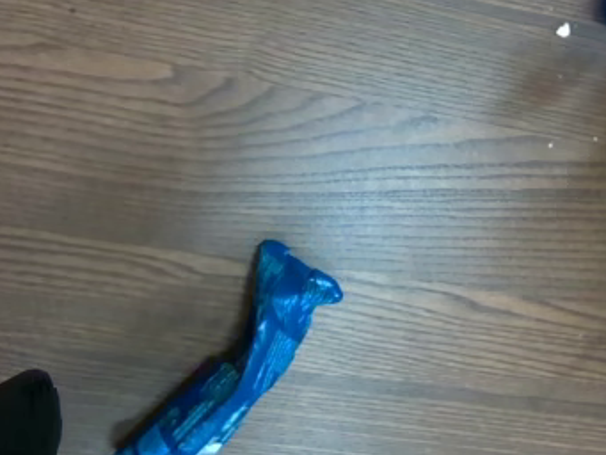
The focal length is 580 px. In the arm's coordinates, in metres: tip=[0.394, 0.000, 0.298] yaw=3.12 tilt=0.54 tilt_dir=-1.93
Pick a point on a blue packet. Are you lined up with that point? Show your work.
Blue packet: pixel (171, 448)
Where the gripper would land: (269, 274)
Gap right in the picture: about -0.057 m
Gap up in the picture: about -0.102 m
Picture right, in the arm's axes = (cos(yaw), sin(yaw)) = (cos(3.12), sin(3.12)) = (-1.000, 0.022)
Picture up, in the arm's axes = (-sin(yaw), cos(yaw)) = (-0.022, -1.000)
Move = gap right * picture right + gap up * picture up = -0.057 * (-1.000, 0.022) + (-0.102) * (-0.022, -1.000) = (0.059, 0.101) m
Goal = tip + move = (0.394, 0.000) + (0.059, 0.101) = (0.453, 0.101) m
Distance to move = sqrt(0.059^2 + 0.101^2) = 0.117 m
Lined up (within 0.02 m)? 0.117 >= 0.02, so no
